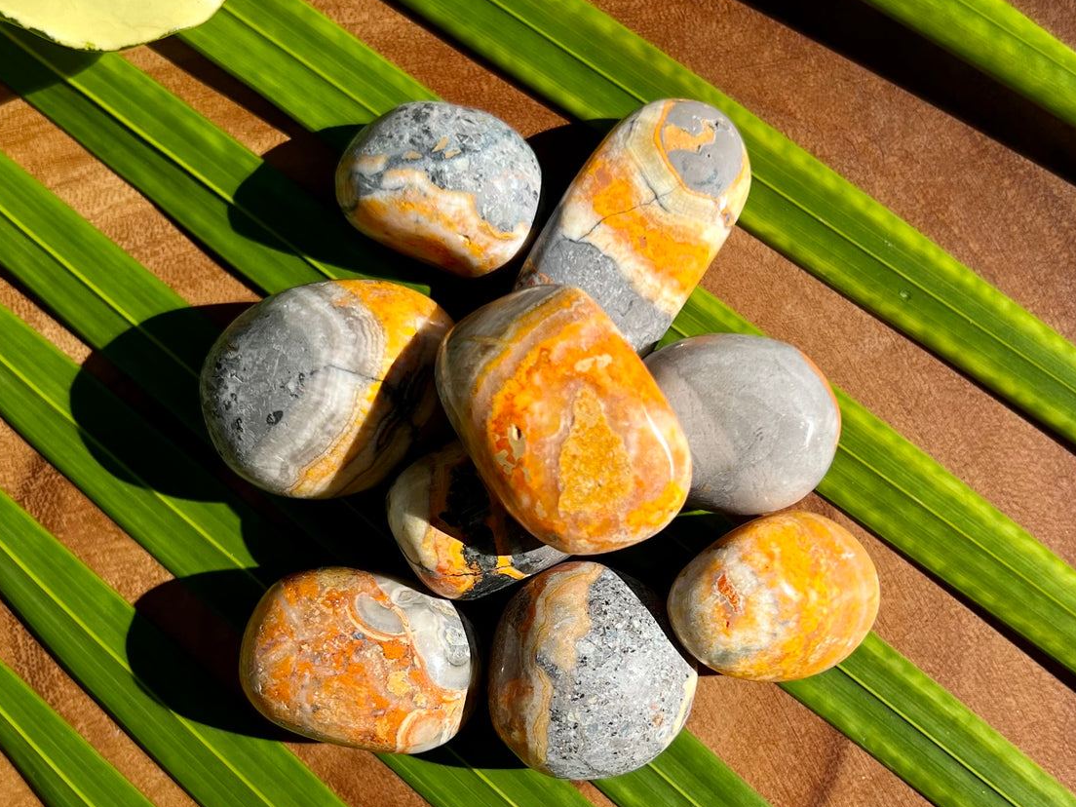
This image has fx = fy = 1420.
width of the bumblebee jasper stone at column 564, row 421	2.1 centimeters.
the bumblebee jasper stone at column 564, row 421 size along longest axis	3.0 centimeters.
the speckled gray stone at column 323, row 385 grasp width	2.4 centimeters.
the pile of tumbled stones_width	6.8 centimeters.
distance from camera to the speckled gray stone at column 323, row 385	15.9 centimeters.
